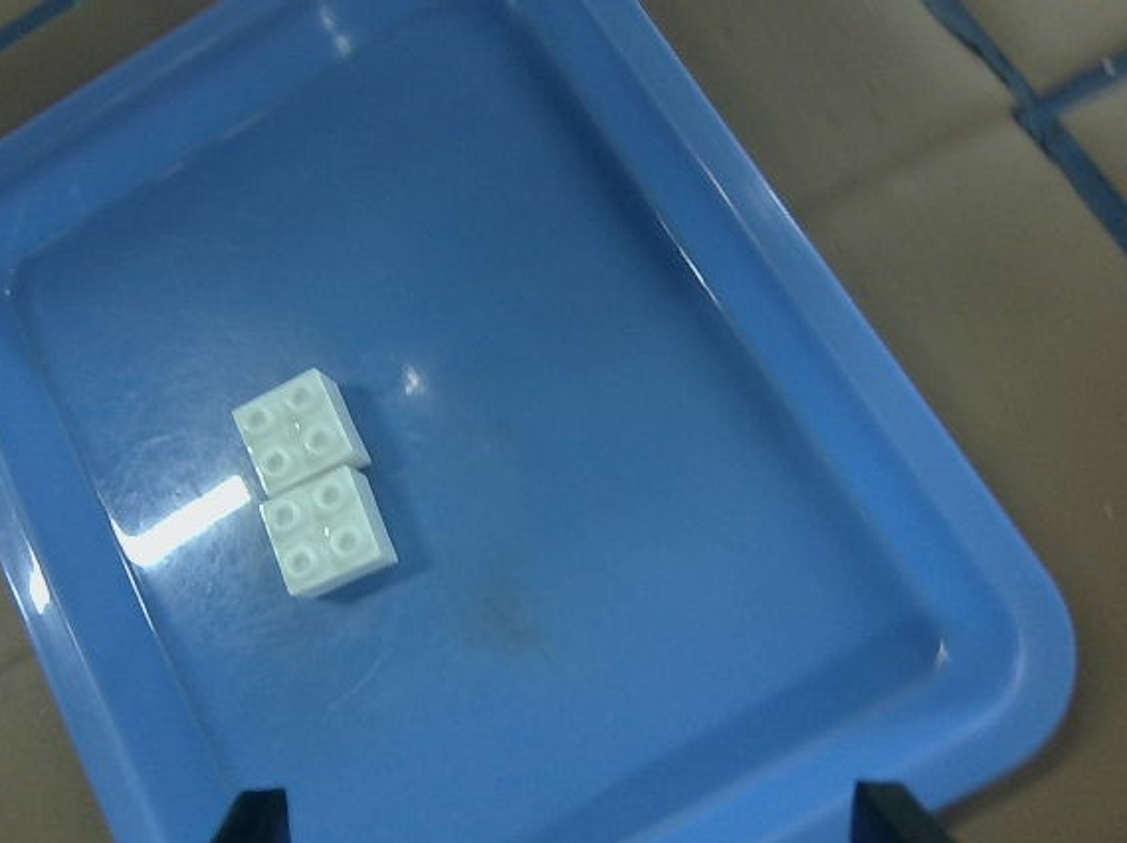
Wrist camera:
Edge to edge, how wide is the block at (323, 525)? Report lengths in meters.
0.034 m.
